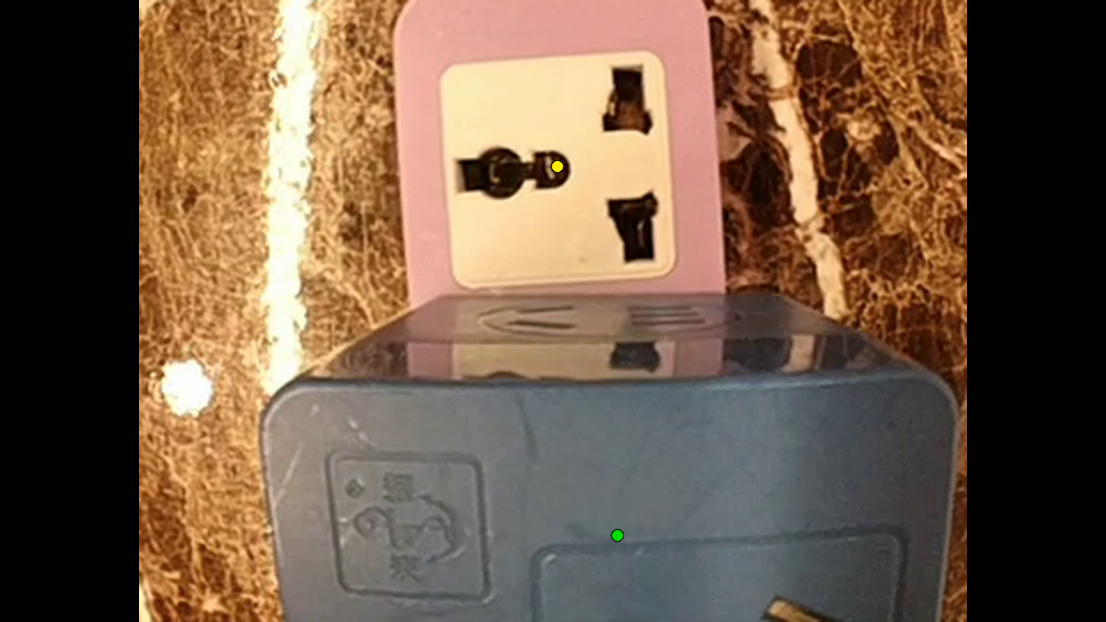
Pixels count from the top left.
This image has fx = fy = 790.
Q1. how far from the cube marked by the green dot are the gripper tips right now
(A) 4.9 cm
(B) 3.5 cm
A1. A

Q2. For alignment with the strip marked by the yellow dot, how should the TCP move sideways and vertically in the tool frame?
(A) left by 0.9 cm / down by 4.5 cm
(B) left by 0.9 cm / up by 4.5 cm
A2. B

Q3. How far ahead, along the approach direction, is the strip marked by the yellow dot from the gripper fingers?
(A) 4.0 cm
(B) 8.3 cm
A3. A

